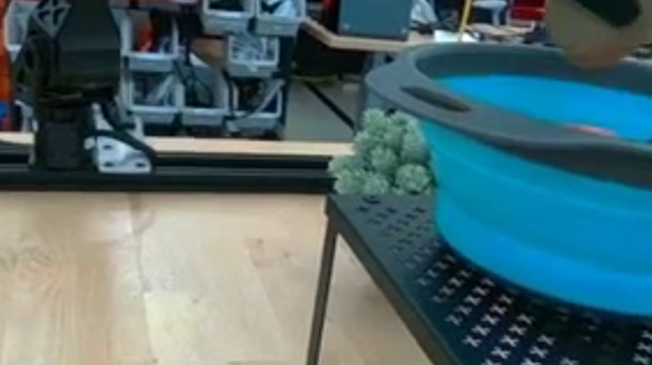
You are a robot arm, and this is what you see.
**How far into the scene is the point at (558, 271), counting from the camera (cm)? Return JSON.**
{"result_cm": 28.5}

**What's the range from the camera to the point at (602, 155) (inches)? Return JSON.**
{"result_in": 9.6}

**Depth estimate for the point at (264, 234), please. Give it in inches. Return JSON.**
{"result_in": 26.9}

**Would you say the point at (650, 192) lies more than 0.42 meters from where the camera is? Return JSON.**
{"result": false}

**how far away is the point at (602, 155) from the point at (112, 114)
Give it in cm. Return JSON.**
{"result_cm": 61.6}

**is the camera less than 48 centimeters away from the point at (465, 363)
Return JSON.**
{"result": true}

